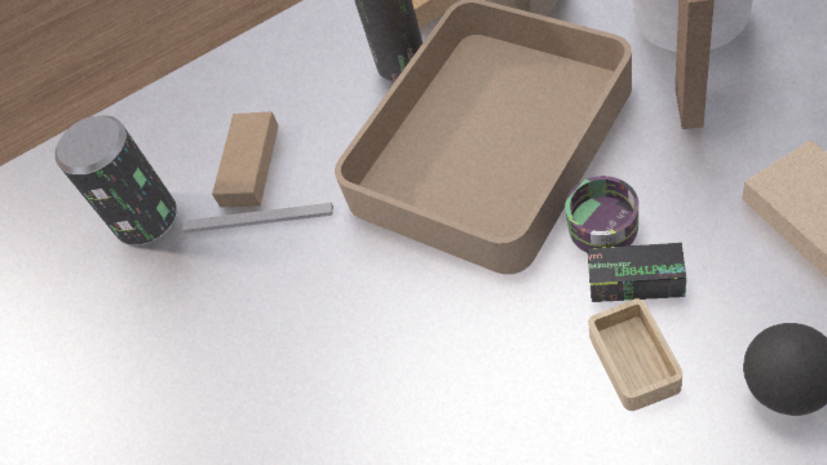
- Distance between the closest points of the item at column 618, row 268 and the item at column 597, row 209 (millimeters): 10
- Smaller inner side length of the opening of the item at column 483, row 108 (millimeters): 181
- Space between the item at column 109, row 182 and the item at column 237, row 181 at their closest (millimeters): 43
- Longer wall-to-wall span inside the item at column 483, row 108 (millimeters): 238
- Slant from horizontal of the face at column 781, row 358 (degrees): 24
